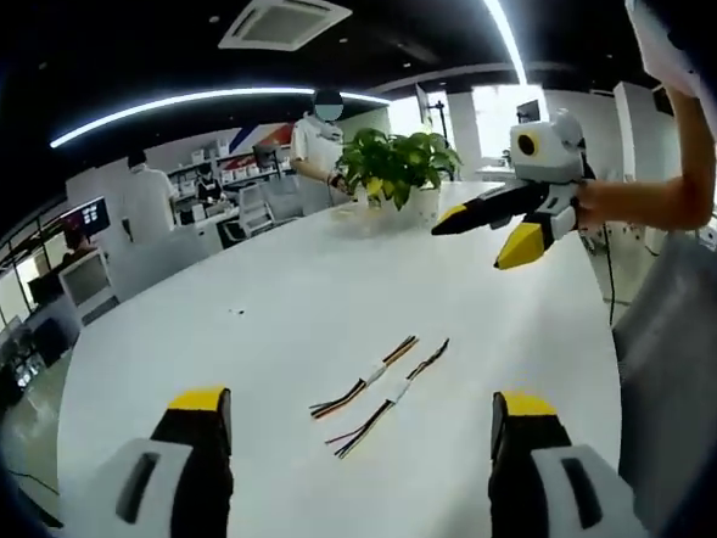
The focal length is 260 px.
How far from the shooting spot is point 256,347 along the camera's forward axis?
1.154ft

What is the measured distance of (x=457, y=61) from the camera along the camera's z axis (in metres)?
3.448

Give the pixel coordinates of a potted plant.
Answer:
[393, 167]

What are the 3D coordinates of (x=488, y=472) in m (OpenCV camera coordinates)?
(0.102, 0.162, 0.136)

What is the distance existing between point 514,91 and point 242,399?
235.74 inches

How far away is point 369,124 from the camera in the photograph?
594.5cm

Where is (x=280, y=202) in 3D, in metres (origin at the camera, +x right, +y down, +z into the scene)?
(-0.803, -0.681, 2.499)

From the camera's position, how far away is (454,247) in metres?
0.577

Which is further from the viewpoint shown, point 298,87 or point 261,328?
point 298,87

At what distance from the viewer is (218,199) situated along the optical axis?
396.1 cm

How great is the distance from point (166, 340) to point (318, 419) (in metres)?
0.388

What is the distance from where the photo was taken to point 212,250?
2558 mm

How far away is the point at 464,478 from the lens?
0.138 metres

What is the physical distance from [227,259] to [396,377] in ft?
2.571

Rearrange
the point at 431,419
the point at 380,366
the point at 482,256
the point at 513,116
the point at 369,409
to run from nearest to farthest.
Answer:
the point at 431,419
the point at 369,409
the point at 380,366
the point at 482,256
the point at 513,116

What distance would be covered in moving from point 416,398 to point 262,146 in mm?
4634

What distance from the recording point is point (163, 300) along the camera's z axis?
1.973 ft

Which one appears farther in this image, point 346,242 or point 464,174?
point 464,174

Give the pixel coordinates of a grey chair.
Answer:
(685,375)

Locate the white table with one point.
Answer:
(247, 313)
